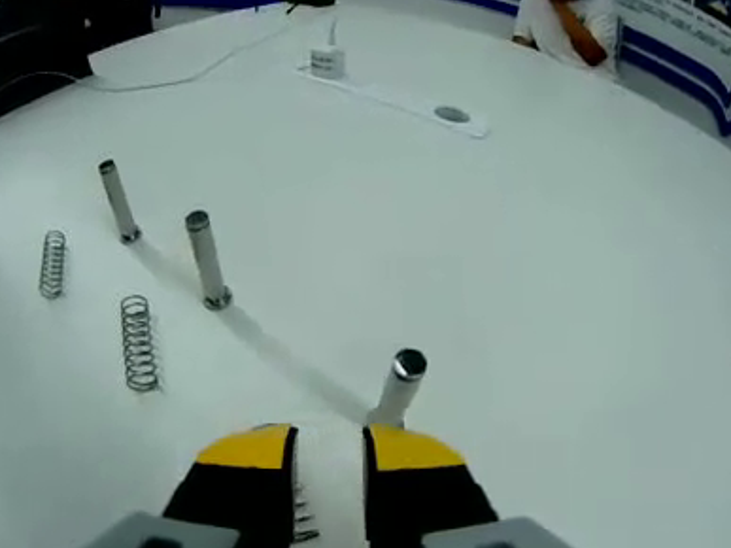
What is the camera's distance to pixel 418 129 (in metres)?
0.370

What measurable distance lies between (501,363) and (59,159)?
41.0 centimetres

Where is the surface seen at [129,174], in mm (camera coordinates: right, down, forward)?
(-194, -79, 279)

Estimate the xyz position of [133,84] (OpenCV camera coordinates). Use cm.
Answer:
(-31.1, -25.3, 42.6)

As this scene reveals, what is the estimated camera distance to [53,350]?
166 mm

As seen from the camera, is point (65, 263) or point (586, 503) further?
point (65, 263)

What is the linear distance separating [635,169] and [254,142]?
0.428 meters

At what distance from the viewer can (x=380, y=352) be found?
0.196 metres

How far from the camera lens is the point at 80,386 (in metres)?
0.156

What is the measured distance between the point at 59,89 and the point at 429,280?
1.995 ft

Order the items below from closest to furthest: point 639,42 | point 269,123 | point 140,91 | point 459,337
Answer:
point 459,337
point 269,123
point 140,91
point 639,42

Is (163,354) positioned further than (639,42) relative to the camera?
No

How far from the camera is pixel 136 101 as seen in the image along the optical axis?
38.6 centimetres

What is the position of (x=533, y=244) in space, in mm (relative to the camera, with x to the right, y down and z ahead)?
(120, -19, 266)

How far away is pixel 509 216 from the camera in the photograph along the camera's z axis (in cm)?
28.6

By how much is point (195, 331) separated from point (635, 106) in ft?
2.645

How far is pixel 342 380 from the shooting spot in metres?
0.183

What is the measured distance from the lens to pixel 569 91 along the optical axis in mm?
555

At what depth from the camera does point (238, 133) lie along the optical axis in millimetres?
335

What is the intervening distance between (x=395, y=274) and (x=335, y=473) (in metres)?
0.120

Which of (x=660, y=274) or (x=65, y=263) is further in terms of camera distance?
(x=660, y=274)

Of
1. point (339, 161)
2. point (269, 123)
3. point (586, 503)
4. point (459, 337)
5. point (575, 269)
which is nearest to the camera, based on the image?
point (586, 503)

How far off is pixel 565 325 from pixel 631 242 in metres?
0.136
